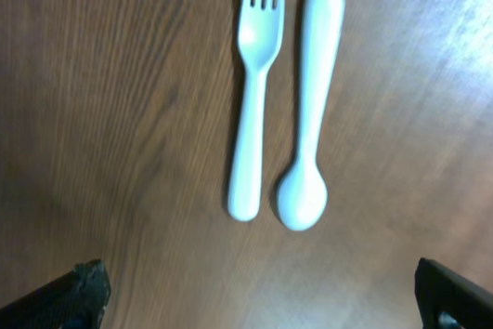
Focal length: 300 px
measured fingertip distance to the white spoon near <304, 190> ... 12 centimetres
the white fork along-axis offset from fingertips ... 12 centimetres
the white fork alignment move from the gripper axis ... 0 centimetres to the right and 8 centimetres up
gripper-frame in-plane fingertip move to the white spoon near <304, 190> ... 3 centimetres to the right and 3 centimetres down
